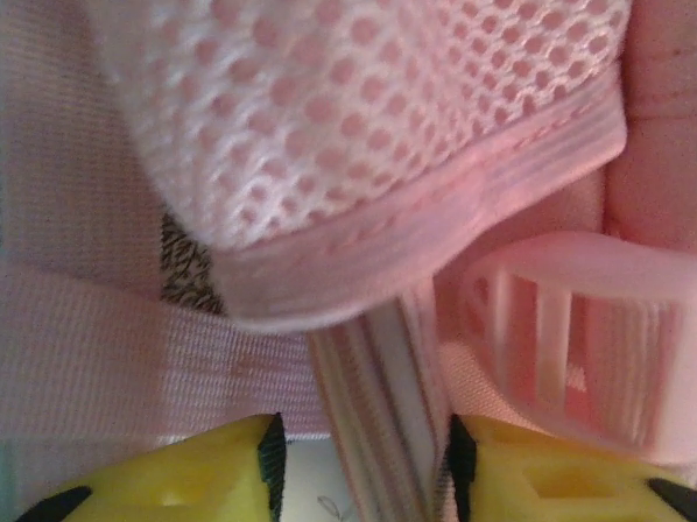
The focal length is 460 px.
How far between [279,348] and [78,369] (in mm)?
45

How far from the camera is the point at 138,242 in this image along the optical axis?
0.284 feet

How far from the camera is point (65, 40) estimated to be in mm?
77

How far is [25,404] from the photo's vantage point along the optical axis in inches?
2.85

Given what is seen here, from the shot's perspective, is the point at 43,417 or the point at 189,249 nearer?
the point at 43,417

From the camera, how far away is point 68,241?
78 millimetres

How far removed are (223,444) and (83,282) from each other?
37 mm

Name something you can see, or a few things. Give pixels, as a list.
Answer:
- striped pink strap [384,455]
- plastic buckle [576,326]

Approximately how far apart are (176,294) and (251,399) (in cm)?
3.1

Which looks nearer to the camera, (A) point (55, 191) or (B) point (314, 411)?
(A) point (55, 191)

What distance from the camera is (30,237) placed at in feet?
0.241

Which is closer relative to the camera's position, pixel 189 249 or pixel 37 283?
pixel 37 283

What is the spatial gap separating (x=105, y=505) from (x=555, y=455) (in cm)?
6.6

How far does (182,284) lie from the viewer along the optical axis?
3.66 inches

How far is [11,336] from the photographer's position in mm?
71

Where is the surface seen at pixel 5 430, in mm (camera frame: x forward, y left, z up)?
(70, 53, -26)

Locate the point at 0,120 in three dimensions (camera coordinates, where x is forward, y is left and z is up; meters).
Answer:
(0.071, 0.054, 0.022)

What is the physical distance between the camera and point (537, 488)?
2.78 inches
